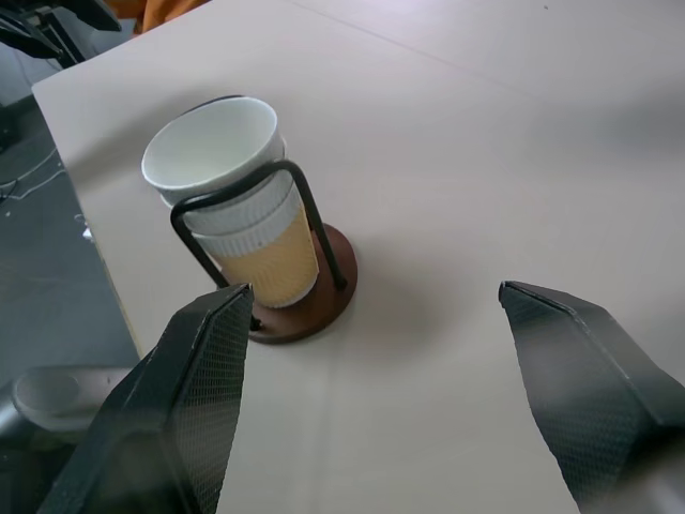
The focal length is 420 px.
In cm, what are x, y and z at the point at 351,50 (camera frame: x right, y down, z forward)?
(1.1, -23.7, 48.2)

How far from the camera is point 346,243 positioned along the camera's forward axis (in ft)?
1.023

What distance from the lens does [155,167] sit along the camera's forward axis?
0.676 feet

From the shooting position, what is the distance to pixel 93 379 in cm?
46.5

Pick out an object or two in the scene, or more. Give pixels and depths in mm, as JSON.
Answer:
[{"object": "cups", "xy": [231, 203], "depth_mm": 200}, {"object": "holder", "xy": [320, 295], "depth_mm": 289}]

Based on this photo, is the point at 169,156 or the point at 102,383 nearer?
the point at 169,156

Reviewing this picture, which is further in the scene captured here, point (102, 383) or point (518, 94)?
point (102, 383)

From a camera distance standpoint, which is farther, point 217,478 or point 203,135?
point 203,135

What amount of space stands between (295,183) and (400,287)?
0.352ft

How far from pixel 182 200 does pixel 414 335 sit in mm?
154

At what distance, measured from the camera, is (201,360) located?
0.067 m

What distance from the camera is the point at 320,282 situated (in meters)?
0.295

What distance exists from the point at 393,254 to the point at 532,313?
214mm

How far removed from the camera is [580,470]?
7.0 cm

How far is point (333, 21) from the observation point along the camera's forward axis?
0.536m

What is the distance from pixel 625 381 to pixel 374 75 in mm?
431

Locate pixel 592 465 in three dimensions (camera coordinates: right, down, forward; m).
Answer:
(0.040, 0.033, 0.068)

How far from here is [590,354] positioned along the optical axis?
0.068 metres
